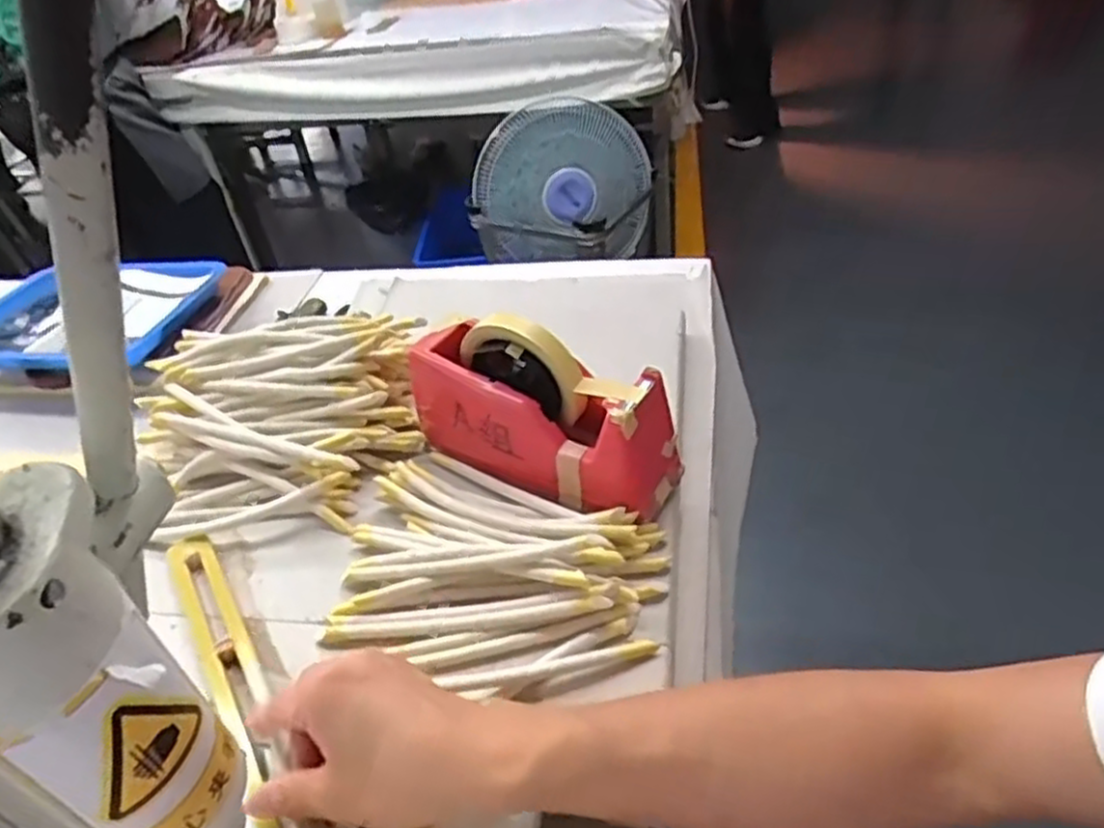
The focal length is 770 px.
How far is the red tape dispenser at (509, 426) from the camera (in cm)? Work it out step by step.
Edge pixels: (408, 364), (682, 465)
Physical span: about 21.3 cm
Apparent span = sqrt((682 - 408)^2 + (465 - 364)^2) = 292 px
Depth = focal length * physical span / apparent span = 770 * 21.3 / 292 = 56.2 cm
